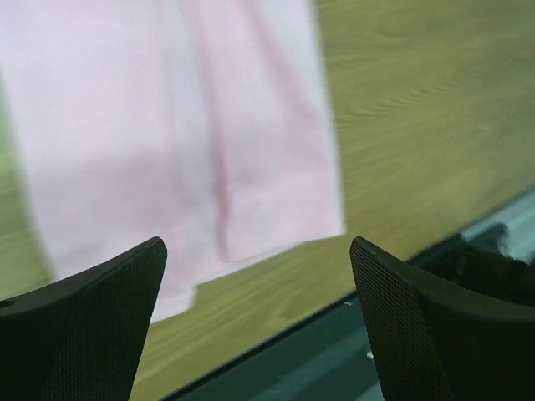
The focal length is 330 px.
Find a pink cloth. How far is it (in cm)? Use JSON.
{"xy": [171, 119], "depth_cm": 24.3}
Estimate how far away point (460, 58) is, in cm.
38.9
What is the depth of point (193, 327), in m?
0.27
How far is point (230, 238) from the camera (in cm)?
27.7
